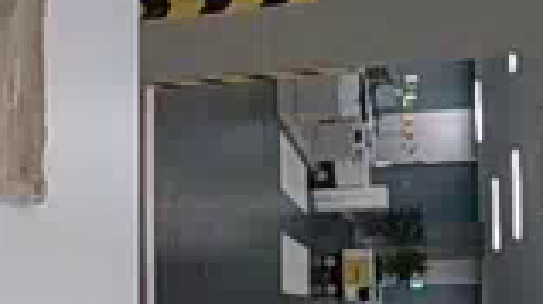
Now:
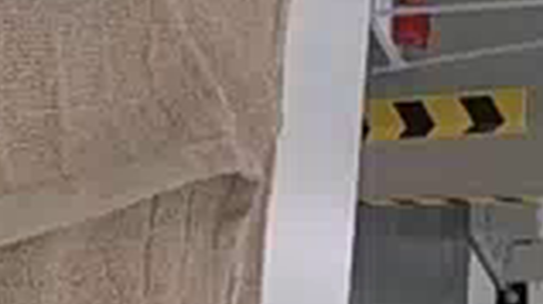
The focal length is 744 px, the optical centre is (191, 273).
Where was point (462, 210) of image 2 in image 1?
[270, 90]
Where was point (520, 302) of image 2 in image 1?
[329, 179]
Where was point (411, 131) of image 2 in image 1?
[210, 6]
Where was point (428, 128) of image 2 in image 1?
[226, 2]
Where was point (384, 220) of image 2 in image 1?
[195, 103]
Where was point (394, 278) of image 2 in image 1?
[209, 161]
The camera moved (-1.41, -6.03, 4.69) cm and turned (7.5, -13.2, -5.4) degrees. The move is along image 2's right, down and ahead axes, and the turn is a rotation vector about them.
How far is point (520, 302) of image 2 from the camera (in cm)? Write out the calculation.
Same point in image 1: (329, 179)
Lens distortion: small
Corrected for the turn = (329, 179) rotated by (-7.5, 13.2, 5.4) degrees = (520, 297)
Shift in y = 297 − 302 = -5 px, too small to triangulate
Depth by eye ≈ 862.6 cm
